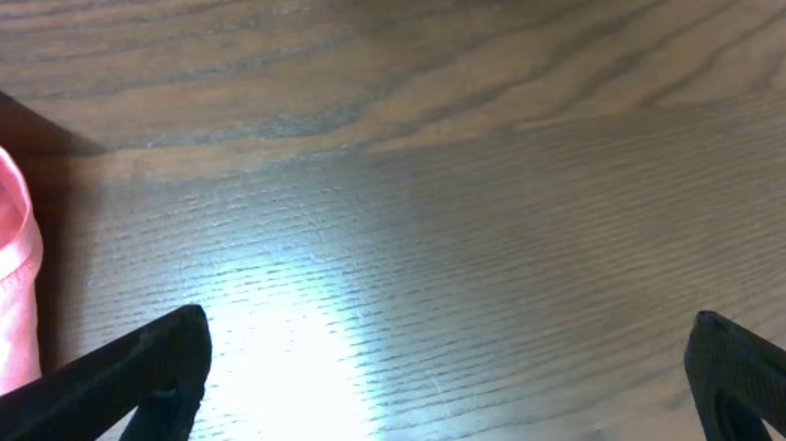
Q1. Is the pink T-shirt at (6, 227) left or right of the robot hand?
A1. left

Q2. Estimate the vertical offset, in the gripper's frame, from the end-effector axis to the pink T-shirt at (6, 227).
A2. down: 1.4 inches

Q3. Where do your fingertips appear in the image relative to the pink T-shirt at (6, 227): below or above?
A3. below

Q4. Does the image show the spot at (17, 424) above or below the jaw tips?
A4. below

